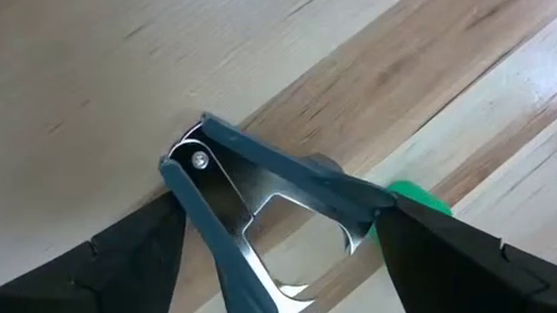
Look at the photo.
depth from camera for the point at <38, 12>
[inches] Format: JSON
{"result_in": 2.9}
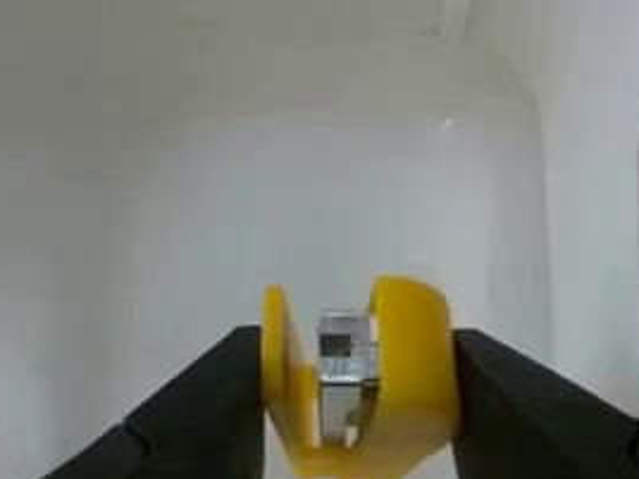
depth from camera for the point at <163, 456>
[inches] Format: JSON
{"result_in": 2.7}
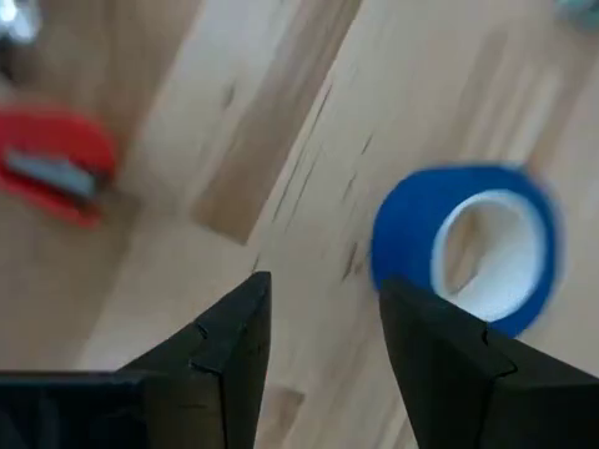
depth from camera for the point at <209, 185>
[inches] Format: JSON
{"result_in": 5.1}
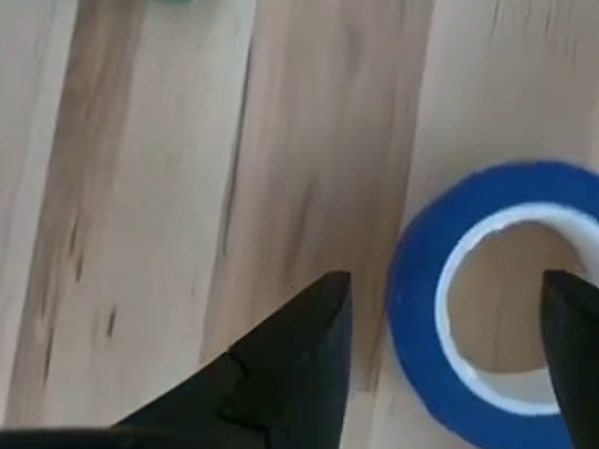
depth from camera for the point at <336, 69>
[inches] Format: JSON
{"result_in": 5.9}
